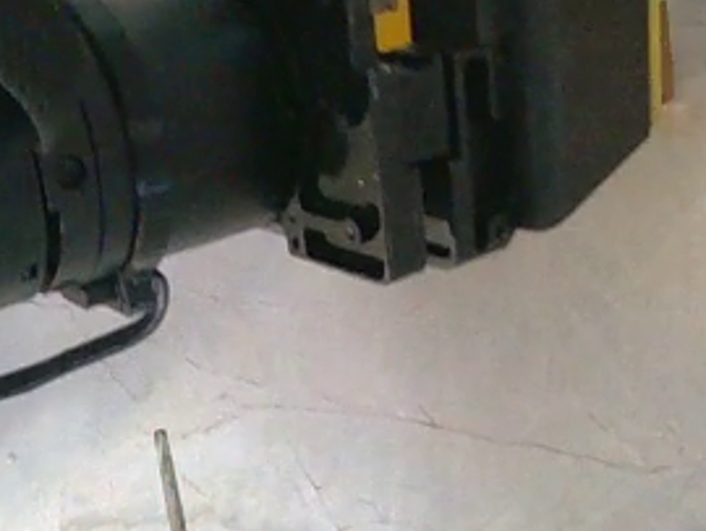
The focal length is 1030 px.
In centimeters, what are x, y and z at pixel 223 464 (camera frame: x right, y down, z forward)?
(-4.1, 6.2, 32.0)

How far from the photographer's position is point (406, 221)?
0.643ft

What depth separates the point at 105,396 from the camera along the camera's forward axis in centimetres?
35.8

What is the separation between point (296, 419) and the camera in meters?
0.312

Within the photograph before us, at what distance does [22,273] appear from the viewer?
0.170 metres

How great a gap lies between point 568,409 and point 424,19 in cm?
11.5

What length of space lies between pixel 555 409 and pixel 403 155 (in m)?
0.107

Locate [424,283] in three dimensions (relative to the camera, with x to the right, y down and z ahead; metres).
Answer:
(0.020, 0.005, 0.305)

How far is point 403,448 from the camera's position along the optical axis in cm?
28.9

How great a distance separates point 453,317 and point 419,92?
0.118 m

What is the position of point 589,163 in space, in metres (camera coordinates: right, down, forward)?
(0.046, -0.020, 0.212)

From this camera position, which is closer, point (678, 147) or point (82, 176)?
point (82, 176)

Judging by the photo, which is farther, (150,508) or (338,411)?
(150,508)

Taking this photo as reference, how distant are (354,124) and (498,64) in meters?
0.031

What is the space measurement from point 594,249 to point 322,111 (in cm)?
11.4

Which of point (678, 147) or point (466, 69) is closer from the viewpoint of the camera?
point (466, 69)

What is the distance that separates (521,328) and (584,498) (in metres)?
0.048

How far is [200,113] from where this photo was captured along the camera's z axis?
184 mm

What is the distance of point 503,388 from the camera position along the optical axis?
0.919ft

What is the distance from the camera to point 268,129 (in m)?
0.196

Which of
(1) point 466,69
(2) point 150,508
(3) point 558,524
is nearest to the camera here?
(1) point 466,69

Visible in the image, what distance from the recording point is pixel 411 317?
0.995ft

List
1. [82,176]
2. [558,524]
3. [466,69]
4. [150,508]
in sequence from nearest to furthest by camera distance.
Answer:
[82,176], [466,69], [558,524], [150,508]
